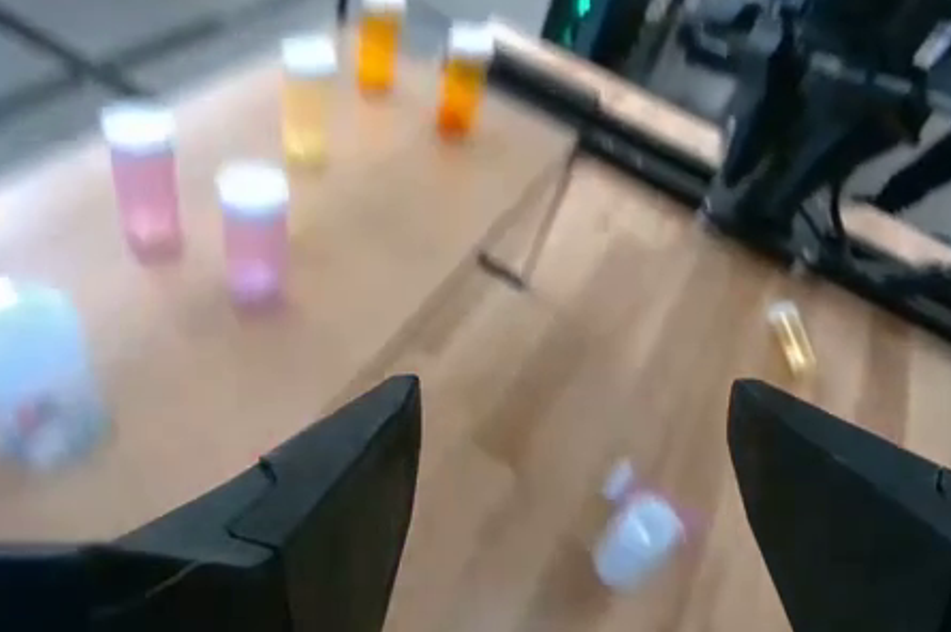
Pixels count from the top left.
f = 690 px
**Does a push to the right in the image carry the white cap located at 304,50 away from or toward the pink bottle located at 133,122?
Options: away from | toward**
away from

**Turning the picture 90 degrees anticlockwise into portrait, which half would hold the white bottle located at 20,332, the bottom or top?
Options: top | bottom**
bottom

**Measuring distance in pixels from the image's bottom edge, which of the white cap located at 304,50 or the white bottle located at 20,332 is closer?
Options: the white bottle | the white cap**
the white bottle

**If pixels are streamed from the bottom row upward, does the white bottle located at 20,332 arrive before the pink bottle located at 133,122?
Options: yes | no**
yes

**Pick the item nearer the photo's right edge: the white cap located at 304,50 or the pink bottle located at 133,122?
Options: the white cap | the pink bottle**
the white cap

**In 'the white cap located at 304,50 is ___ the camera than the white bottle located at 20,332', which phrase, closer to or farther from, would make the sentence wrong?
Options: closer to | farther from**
closer to

